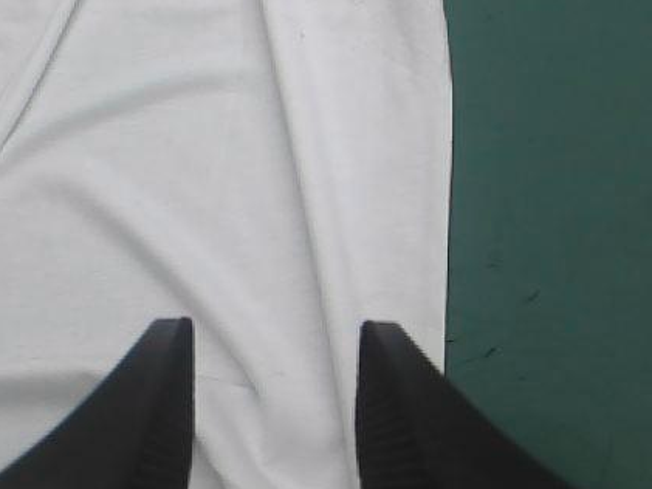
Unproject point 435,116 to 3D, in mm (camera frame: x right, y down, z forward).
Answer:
(58, -68, 406)

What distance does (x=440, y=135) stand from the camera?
0.402 meters

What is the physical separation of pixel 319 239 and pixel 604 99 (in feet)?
0.520

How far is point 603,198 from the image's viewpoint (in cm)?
37.9

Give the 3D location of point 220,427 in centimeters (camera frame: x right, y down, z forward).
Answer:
(-5.2, 9.0, 38.4)

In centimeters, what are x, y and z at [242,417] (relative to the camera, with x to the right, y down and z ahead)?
(-4.1, 8.4, 38.3)

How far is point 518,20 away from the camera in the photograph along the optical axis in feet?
1.359

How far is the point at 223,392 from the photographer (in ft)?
1.277

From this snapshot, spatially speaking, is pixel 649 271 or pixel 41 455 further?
pixel 649 271

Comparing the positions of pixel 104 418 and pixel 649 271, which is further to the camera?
pixel 649 271

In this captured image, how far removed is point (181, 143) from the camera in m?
0.436

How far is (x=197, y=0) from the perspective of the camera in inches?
18.26

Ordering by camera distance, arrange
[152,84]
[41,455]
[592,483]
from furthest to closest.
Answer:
[152,84] > [592,483] > [41,455]

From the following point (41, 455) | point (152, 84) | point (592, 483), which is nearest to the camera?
point (41, 455)

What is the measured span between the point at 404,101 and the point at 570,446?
185 mm

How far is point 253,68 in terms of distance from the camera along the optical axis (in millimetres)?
440

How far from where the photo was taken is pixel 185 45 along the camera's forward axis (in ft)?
1.494

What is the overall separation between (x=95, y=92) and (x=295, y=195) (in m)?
0.151

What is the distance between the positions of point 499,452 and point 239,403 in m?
0.311

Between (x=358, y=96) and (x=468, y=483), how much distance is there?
1.167ft

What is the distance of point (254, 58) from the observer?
442mm

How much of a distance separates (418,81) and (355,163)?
58mm

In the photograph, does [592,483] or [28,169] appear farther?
[28,169]
